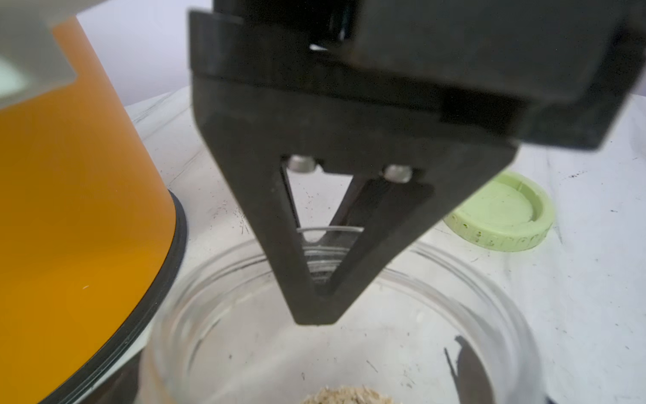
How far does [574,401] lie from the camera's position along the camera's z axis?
0.482ft

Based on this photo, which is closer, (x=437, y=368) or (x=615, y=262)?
(x=437, y=368)

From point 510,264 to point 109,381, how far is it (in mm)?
225

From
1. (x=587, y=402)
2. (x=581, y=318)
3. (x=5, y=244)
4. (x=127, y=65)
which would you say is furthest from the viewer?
(x=127, y=65)

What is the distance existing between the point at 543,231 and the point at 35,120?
0.299 m

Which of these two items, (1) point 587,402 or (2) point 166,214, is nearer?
(1) point 587,402

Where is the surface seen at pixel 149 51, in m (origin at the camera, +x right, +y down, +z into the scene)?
(-0.279, -0.227, 0.453)

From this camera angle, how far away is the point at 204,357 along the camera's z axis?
0.171 m

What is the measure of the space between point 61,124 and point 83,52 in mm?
46

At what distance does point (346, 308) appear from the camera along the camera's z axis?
9.3cm

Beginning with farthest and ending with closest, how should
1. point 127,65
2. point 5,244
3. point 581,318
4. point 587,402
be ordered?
point 127,65
point 581,318
point 587,402
point 5,244

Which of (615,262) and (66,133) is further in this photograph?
(615,262)

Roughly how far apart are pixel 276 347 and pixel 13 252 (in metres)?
0.131

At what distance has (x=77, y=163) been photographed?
0.469 ft

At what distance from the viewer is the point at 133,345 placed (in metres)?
0.180

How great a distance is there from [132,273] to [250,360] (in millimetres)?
89

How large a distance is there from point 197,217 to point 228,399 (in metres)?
0.147

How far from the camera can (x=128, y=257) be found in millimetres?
176

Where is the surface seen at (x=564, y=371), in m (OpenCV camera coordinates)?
(0.127, 0.083, 0.156)

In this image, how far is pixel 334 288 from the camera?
3.48 inches

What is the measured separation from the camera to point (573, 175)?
26.4 centimetres

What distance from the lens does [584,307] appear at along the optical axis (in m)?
0.179

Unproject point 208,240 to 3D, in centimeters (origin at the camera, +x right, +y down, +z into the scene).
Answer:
(-9.4, 2.9, 23.8)
